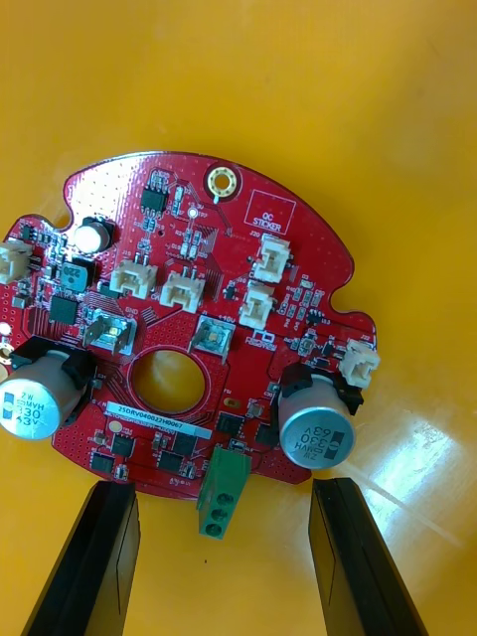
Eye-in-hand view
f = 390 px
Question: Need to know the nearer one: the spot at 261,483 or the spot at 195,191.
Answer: spot at 195,191

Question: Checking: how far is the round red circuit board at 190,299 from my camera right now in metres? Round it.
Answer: 0.08

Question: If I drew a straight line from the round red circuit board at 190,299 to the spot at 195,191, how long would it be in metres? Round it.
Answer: 0.02

